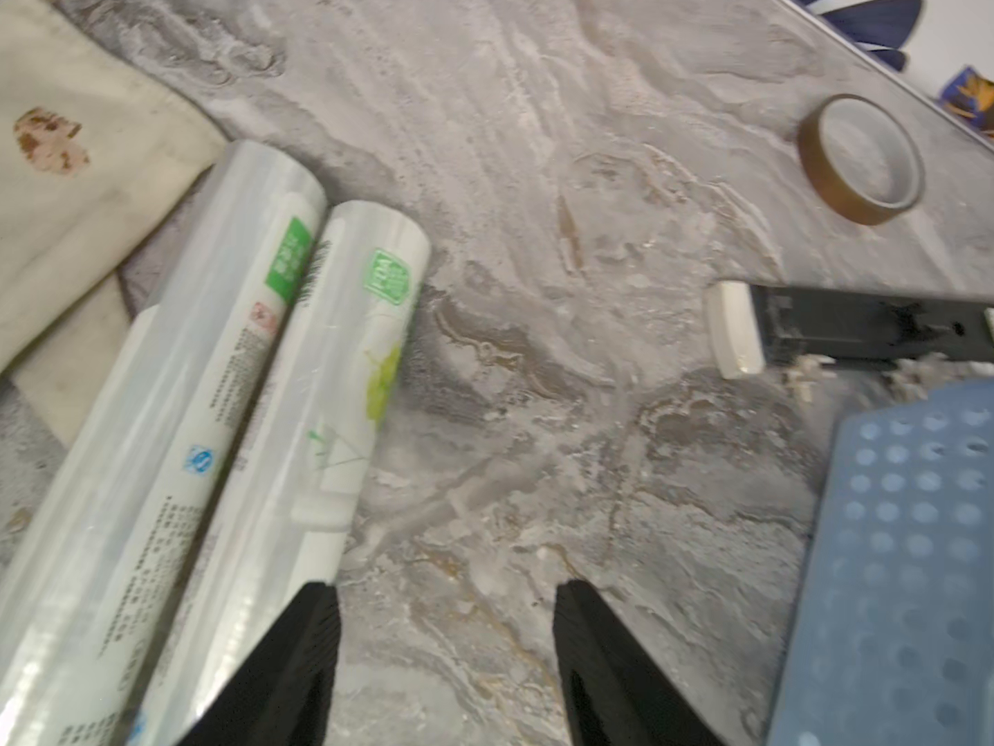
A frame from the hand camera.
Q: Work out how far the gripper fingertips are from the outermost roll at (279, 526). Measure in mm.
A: 90 millimetres
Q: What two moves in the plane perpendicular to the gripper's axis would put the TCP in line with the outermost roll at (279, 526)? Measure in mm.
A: 59 millimetres left, 37 millimetres down
